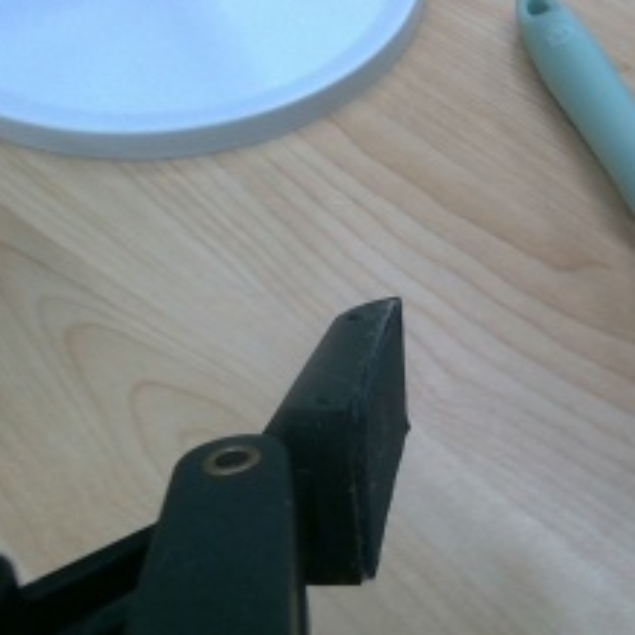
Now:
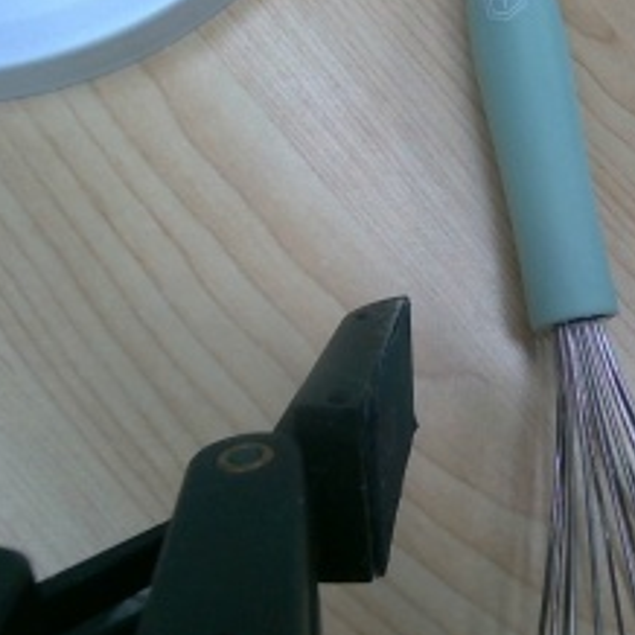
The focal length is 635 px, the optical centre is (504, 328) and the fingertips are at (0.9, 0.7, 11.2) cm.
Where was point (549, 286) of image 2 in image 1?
[633, 173]
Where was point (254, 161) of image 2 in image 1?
[411, 158]
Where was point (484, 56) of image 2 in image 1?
[552, 69]
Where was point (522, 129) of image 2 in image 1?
[593, 96]
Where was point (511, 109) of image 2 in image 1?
[582, 88]
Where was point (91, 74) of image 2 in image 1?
[296, 125]
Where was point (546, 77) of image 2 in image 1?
[599, 65]
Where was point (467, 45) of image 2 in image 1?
[535, 83]
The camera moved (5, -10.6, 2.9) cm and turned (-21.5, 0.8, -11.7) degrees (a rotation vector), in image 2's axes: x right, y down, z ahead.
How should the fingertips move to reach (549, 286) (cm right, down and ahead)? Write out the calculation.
Same point in image 1: (633, 173)
Lens distortion: small
With the camera's turn undone = (633, 173) rotated by (21.5, -0.8, 11.7) degrees = (707, -80)
Shift in y = -80 - 286 = -366 px
Pixels from centre = -80 - 328 = -408 px
Depth = (focal length · move down - pixels from centre · move ahead) / shift = (635 · (-10.6) - (-408) · 2.9) / (-366) = (-6731 - (-1183.2)) / (-366) = -5547.8 / (-366) = 15.2 cm
Right of the camera = (x - centre x) · depth / focal length = (549 - 504) · 15.2 / 635 = 1.1 cm
Down from the camera = (y - centre y) · depth / focal length = (286 - 328) · 15.2 / 635 = -1.0 cm
Offset = (right, down, depth) - fingertips = (1.1, -1.0, 15.2) - (0.9, 0.7, 11.2) = (0.2, -1.7, 4.0) cm
Between the fingers? no
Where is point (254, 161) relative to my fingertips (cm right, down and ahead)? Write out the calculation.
Same point in image 1: (411, 158)
Lens distortion: small
With the camera's turn undone = (411, 158) rotated by (21.5, -0.8, 11.7) degrees = (454, -162)
Shift in y = -162 - 161 = -323 px
Pixels from centre = -162 - 328 = -490 px
Depth = (focal length · move down - pixels from centre · move ahead) / shift = (635 · (-10.6) - (-490) · 2.9) / (-323) = (-6731 - (-1421)) / (-323) = -5310 / (-323) = 16.4 cm
Right of the camera = (x - centre x) · depth / focal length = (254 - 504) · 16.4 / 635 = -6.5 cm
Down from the camera = (y - centre y) · depth / focal length = (161 - 328) · 16.4 / 635 = -4.3 cm
Offset = (right, down, depth) - fingertips = (-6.5, -4.3, 16.4) - (0.9, 0.7, 11.2) = (-7.4, -5.0, 5.2) cm
Between the fingers? no
